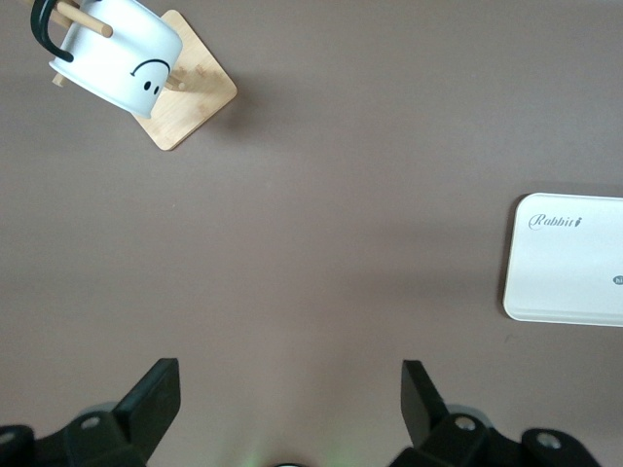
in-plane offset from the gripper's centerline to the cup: 15.8 centimetres left, then 19.7 centimetres up
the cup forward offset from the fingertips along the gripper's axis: 18.3 centimetres
